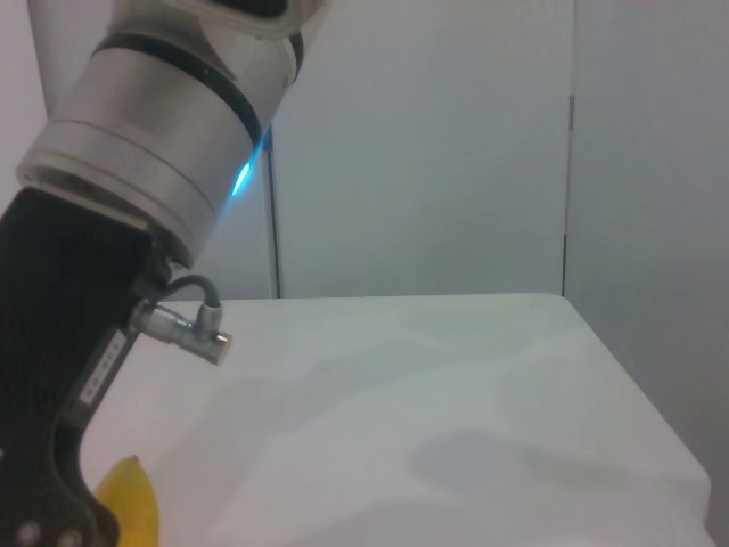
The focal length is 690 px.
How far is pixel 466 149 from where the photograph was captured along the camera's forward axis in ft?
2.71

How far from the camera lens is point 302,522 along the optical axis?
40.3 cm

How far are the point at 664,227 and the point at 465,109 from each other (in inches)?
10.30

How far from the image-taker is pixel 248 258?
0.86 meters

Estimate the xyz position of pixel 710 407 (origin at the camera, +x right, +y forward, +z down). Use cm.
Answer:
(30.8, 61.2, 11.4)

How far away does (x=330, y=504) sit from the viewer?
42.2 cm

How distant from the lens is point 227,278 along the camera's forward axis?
0.87 metres

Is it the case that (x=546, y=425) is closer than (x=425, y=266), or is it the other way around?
(x=546, y=425)

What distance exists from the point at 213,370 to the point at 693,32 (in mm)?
525

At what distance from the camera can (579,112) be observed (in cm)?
82.4

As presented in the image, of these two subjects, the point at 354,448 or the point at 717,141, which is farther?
the point at 717,141

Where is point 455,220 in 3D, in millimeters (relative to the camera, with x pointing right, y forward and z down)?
(120, 849, -69)

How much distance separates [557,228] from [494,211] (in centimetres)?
8.0

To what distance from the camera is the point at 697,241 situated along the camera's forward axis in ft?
2.06

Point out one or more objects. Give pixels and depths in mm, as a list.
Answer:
- pale wall (455, 148): 826 mm

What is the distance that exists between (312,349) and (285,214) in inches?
9.22

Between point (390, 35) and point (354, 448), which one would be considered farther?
point (390, 35)

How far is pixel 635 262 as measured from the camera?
74.2 cm
